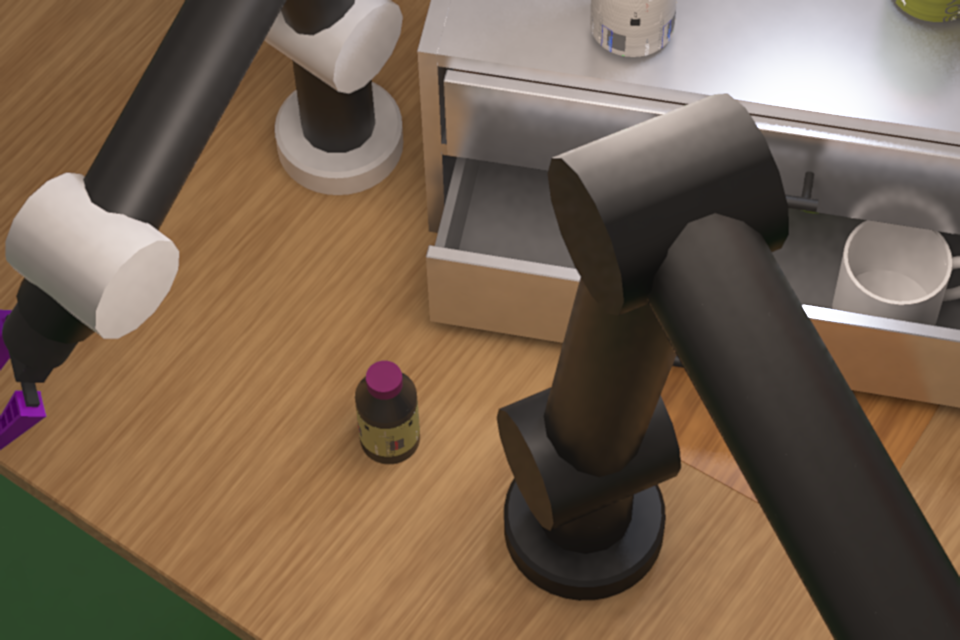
The point at (810, 252) — depth in meters?
Answer: 2.09
Calculate the distance from the point at (810, 252) to the bottle at (387, 414). (in meters)
Answer: 0.42
What depth does the camera see the bottle at (387, 414) at in meters?
Answer: 1.94
is the point at (340, 147) further away than 1 metre from cam
True or false?
Answer: True.
